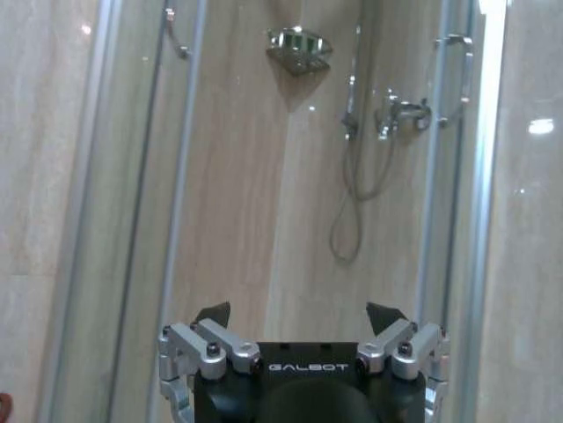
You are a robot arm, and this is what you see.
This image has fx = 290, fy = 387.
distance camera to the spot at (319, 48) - 1.348 m
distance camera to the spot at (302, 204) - 1.346 m
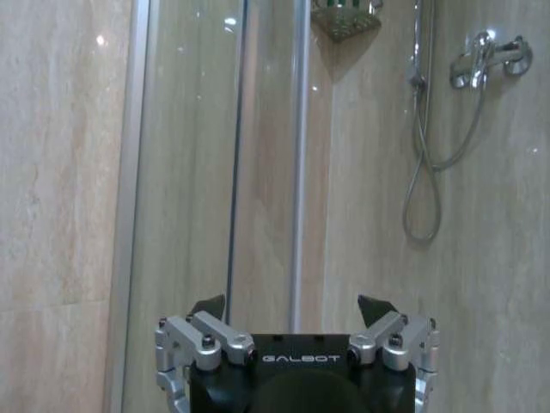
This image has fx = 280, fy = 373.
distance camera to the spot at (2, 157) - 0.509 m
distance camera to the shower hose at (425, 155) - 0.998 m
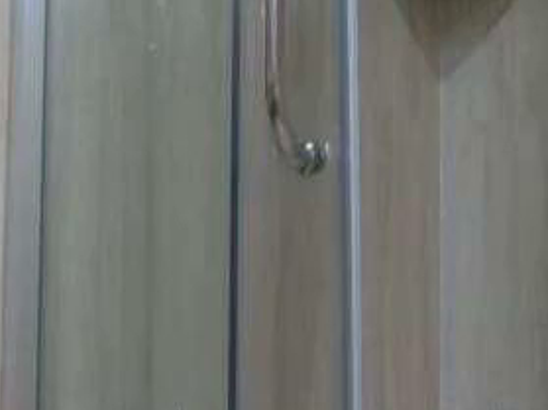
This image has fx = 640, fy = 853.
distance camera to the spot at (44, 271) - 0.748 m
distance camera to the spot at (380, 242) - 1.196 m
